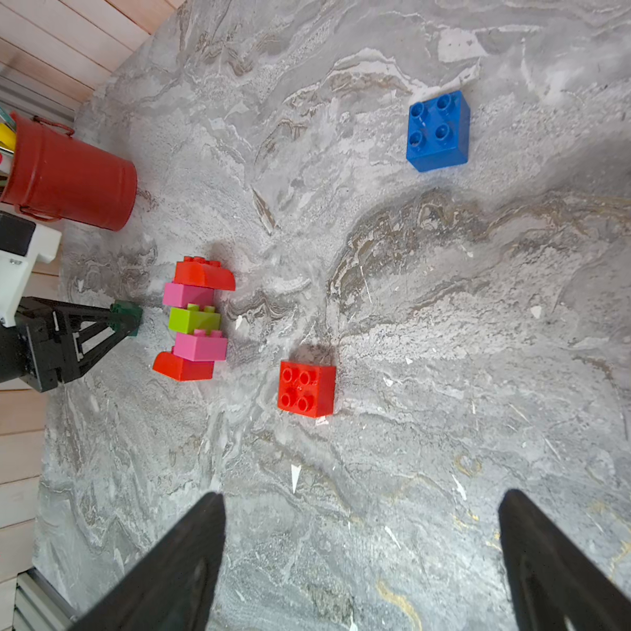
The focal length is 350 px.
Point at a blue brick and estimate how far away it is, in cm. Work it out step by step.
Location: (439, 116)
Edges: (408, 130), (469, 132)
Apparent size = √((469 − 408)² + (132 − 130)²) = 61 px
Real size ≈ 3.5 cm
Depth = focal length × real size ÷ apparent size = 350 × 3.5 ÷ 61 = 20.1 cm
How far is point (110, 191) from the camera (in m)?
0.440
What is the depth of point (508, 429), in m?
0.188
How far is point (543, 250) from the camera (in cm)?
18.7
